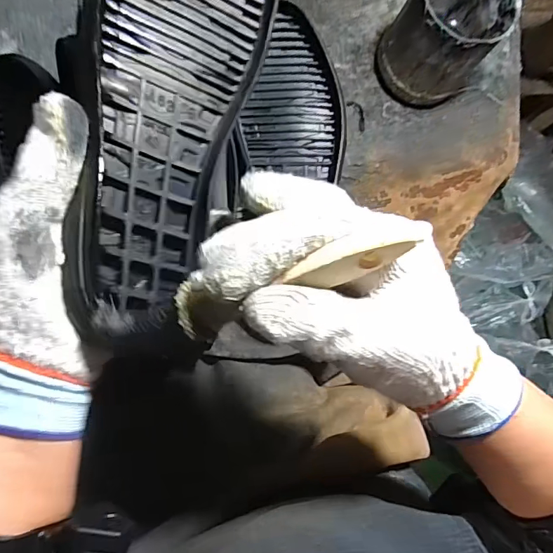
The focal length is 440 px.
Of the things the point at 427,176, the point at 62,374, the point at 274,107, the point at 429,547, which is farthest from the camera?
the point at 427,176

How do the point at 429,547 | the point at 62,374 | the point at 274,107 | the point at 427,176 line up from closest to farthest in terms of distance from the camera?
the point at 62,374
the point at 429,547
the point at 274,107
the point at 427,176

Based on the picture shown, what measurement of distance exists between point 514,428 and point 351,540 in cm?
11.0

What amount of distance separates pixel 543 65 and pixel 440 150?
55.8 centimetres

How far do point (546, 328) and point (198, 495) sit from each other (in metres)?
1.060

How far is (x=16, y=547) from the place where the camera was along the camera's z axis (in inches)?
7.62

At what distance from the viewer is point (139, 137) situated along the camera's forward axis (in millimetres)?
254

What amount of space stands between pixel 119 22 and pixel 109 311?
0.155m

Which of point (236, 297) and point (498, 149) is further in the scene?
point (498, 149)

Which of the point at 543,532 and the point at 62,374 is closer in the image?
the point at 62,374

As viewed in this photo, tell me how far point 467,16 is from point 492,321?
572mm

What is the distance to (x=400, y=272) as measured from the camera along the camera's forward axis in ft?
0.661

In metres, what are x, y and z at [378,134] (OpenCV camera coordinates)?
(0.099, -0.135, 0.484)

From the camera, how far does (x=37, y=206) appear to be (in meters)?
0.207

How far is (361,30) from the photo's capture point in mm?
518

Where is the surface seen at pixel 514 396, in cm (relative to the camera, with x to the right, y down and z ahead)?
(12.6, 6.6, 23.8)

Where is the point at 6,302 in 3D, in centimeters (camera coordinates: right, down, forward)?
(-12.8, 1.3, 19.9)

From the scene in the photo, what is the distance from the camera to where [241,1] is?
296 mm

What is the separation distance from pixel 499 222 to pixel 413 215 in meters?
0.558

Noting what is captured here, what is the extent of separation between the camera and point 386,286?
201mm

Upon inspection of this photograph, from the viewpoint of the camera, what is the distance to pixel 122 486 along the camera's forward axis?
0.304 meters

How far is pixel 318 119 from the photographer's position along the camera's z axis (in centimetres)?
43.3

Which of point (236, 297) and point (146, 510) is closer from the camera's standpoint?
point (236, 297)
